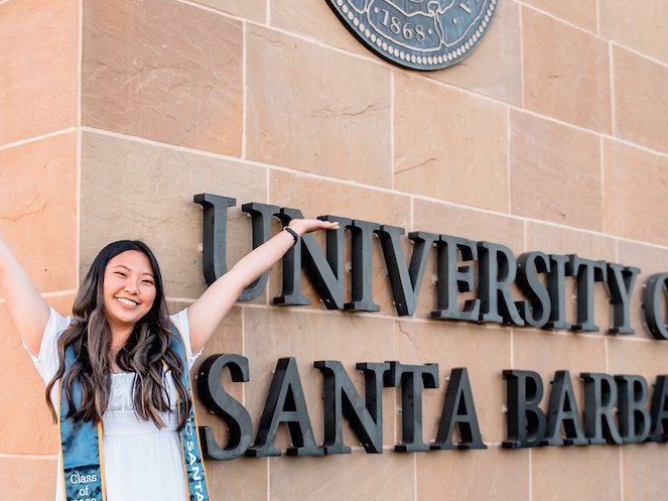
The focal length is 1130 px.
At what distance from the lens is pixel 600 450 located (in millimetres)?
6043

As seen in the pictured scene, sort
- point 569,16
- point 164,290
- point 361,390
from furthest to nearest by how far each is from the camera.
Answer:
point 569,16 → point 361,390 → point 164,290

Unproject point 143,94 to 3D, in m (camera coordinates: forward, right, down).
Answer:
(4.06, -0.68, -0.56)

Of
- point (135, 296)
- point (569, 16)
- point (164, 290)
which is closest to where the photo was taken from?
point (135, 296)

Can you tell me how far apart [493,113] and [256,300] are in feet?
6.25

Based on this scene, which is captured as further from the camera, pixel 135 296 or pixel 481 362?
pixel 481 362

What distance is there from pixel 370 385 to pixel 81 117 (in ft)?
5.53

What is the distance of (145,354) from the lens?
334 centimetres

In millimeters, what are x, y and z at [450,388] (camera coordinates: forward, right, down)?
(5128, 528, 626)

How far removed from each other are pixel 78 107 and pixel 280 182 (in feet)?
3.15

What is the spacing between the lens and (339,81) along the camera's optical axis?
4822 mm

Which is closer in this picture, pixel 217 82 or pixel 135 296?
pixel 135 296

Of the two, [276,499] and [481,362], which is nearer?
[276,499]

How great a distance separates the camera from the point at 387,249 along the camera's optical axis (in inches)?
193

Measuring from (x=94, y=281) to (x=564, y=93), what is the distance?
11.4 feet

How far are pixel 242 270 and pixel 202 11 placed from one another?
116 cm

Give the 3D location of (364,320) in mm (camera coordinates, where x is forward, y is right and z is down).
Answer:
(4778, 126, 294)

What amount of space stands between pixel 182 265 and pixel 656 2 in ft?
13.4

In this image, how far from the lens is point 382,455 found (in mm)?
4772

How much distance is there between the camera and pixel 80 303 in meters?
3.39

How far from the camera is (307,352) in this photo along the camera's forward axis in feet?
14.8

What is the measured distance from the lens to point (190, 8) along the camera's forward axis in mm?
4255

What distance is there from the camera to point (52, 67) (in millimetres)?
3956
